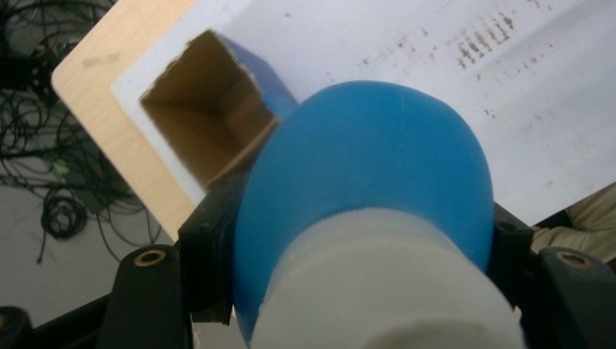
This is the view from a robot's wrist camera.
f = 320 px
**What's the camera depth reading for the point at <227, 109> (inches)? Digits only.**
17.4

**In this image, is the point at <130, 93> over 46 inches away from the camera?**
No.

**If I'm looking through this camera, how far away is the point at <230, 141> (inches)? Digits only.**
16.4

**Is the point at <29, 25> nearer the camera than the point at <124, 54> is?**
No.

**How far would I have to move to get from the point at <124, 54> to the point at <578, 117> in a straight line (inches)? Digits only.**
24.5

